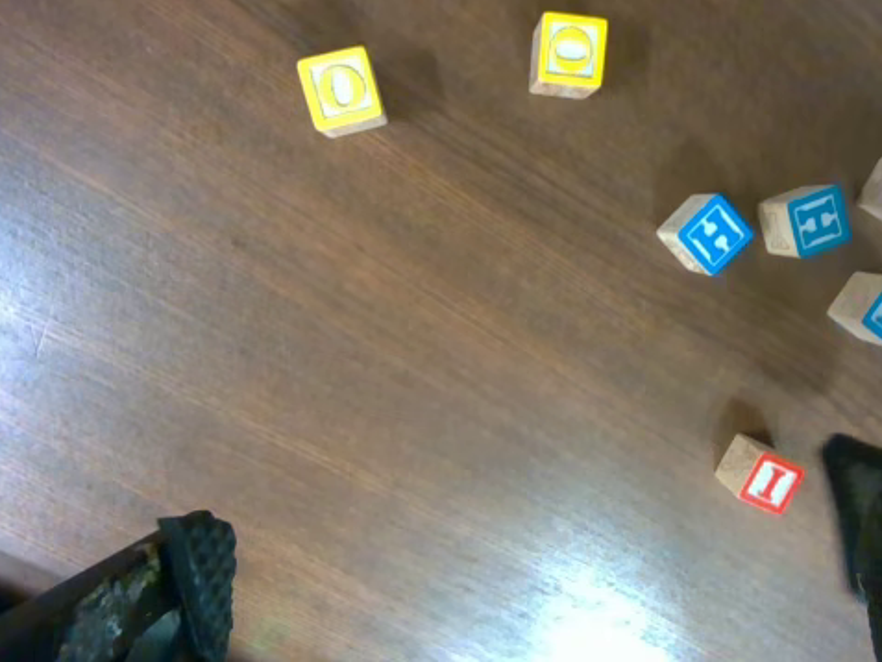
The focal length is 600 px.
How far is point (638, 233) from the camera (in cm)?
32.5
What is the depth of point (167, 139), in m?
0.285
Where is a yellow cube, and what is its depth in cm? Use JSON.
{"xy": [339, 85], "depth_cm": 26.2}
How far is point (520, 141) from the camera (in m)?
0.307
